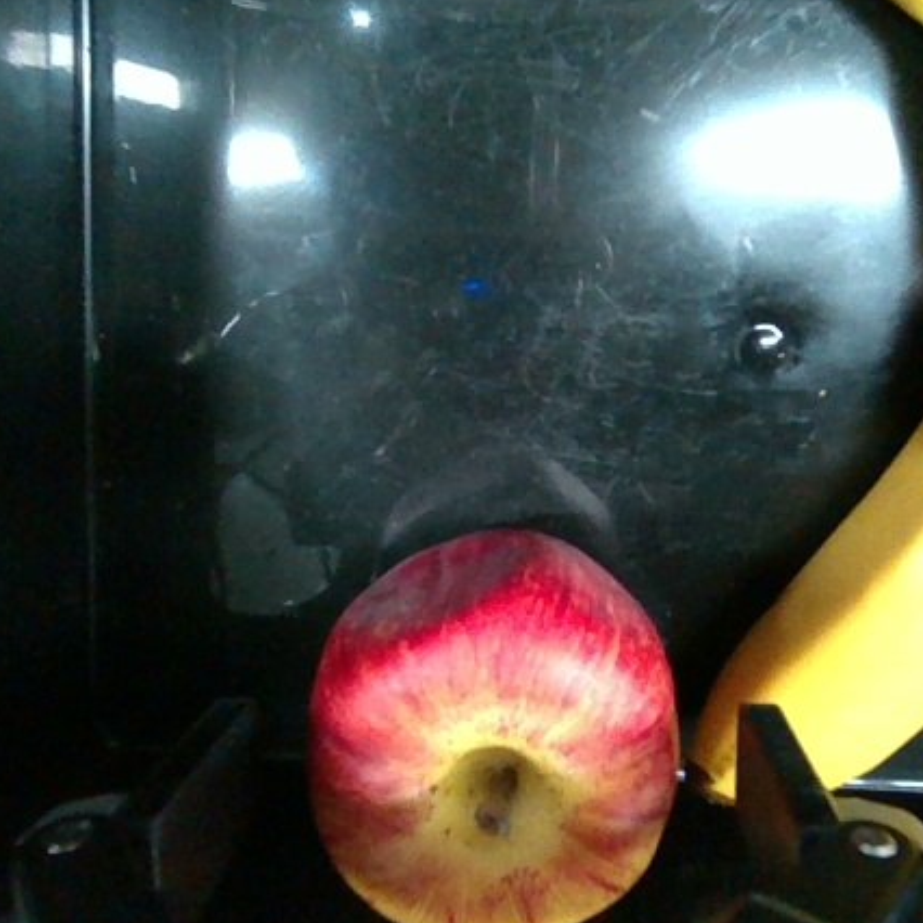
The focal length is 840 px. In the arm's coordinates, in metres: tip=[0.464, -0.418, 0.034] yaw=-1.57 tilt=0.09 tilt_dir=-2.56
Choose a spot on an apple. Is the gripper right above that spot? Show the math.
Apple: at (495, 739)
Spot straight below the gripper: (498, 753)
Offset right in the picture ≈ 0.000 m
Offset up in the picture ≈ 0.018 m
Picture right, in the arm's axes = (cos(yaw), sin(yaw)) = (cos(-1.57), sin(-1.57)) = (0.001, -1.000)
Picture up, in the arm's axes = (-sin(yaw), cos(yaw)) = (1.000, 0.001)
Move = offset right × picture right + offset up × picture up = 0.000 × (0.001, -1.000) + 0.018 × (1.000, 0.001) = (0.018, 0.000) m
New position = tip + move = (0.464, -0.418) + (0.018, 0.000) = (0.482, -0.418) m
Length of the move = √(0.018² + 0.000²) = 0.018 m
Lined up (within 0.02 m)? 0.018 < 0.02, so yes
